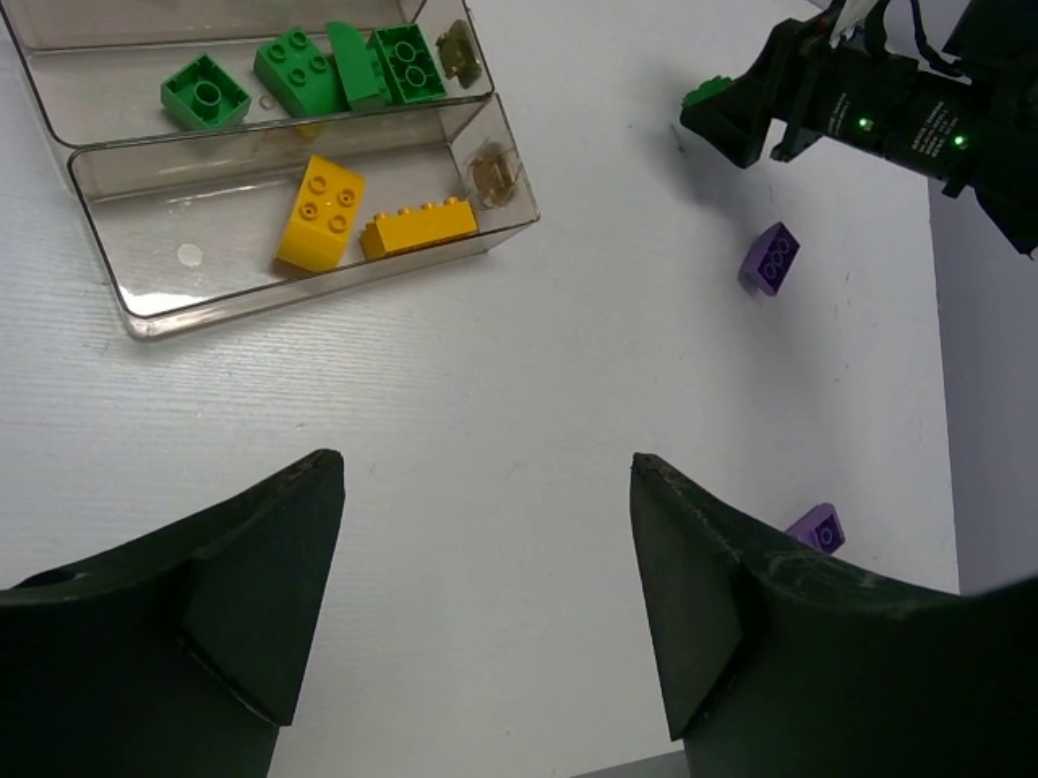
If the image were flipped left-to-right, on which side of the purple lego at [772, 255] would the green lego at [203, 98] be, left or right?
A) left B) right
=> B)
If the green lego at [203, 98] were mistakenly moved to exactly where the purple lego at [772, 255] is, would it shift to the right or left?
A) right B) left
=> A)
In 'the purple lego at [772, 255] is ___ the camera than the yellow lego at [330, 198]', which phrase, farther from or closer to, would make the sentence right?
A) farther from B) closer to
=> A)
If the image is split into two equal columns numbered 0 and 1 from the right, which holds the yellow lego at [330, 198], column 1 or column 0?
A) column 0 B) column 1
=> B)
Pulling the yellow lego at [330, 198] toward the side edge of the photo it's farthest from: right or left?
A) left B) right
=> B)
